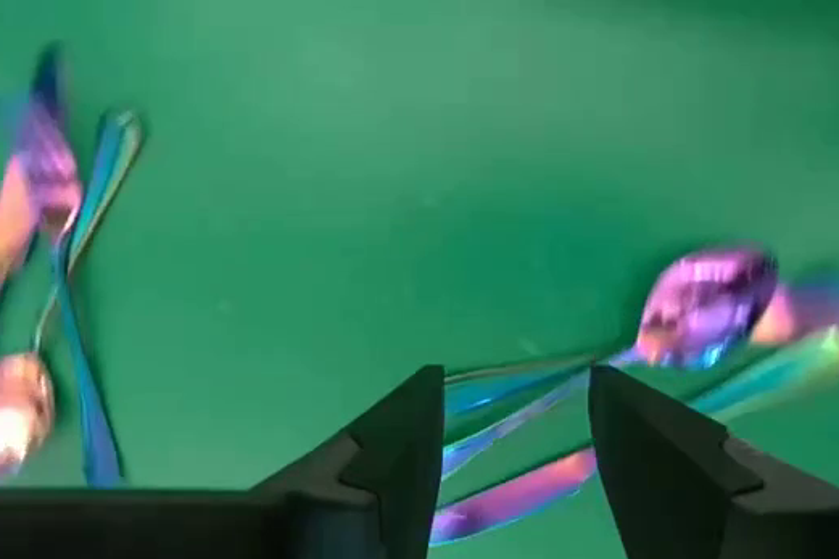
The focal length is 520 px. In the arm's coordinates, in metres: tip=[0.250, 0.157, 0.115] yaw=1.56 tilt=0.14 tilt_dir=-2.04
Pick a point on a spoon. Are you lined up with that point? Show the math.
Spoon: at (701, 306)
Spot straight below the gripper: (530, 255)
Error right in the image: about 0.071 m
Error up in the image: about -0.017 m
Image right, in the arm's axes = (cos(yaw), sin(yaw)) = (cos(1.56), sin(1.56)) = (0.011, 1.000)
Image up, in the arm's axes = (-sin(yaw), cos(yaw)) = (-1.000, 0.011)
Move = error right * image right + error up * image up = 0.071 * (0.011, 1.000) + (-0.017) * (-1.000, 0.011) = (0.018, 0.071) m
New position = tip + move = (0.250, 0.157) + (0.018, 0.071) = (0.268, 0.228) m
Distance to move = sqrt(0.018^2 + 0.071^2) = 0.073 m
Lined up (within 0.02 m)? 0.073 >= 0.02, so no
